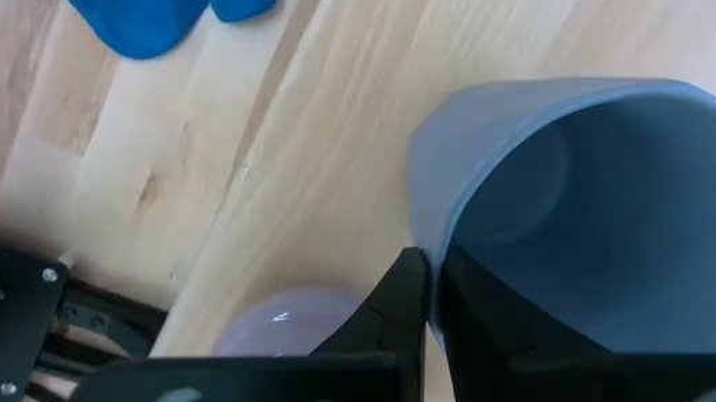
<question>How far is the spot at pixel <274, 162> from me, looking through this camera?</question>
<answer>Close to 18.6 centimetres.</answer>
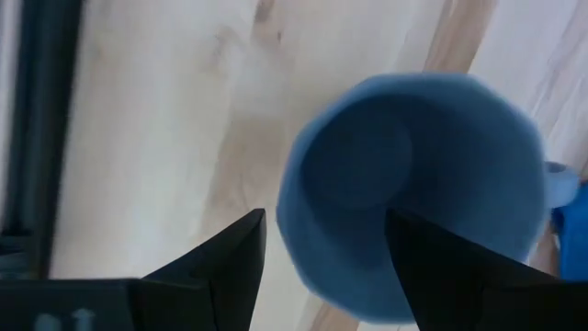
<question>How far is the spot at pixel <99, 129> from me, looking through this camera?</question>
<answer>Close to 19.0 centimetres.</answer>
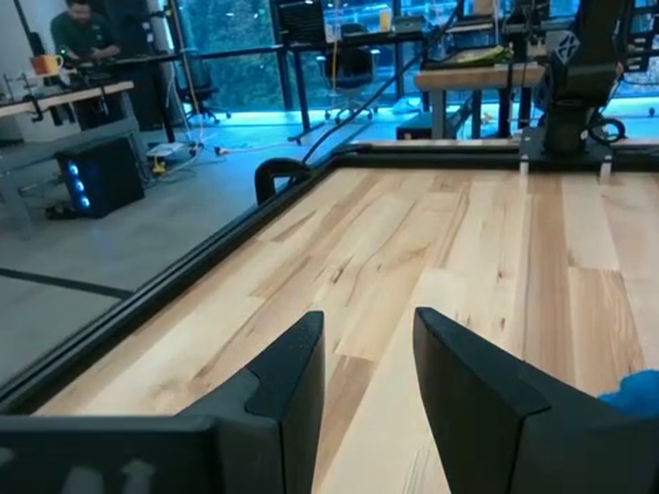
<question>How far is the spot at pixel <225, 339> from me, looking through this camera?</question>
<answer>Close to 38.2 centimetres.</answer>
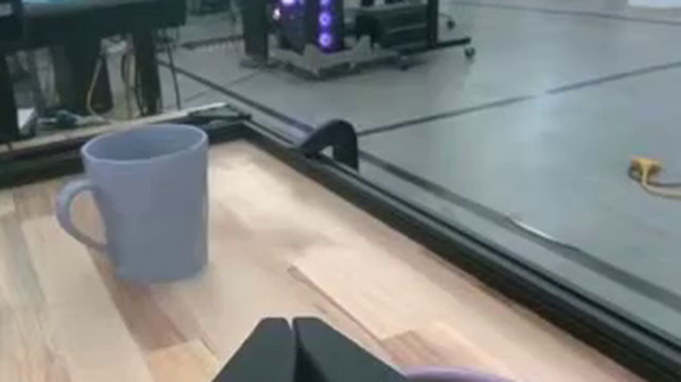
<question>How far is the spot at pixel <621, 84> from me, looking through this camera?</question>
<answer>Close to 436.6 centimetres.</answer>
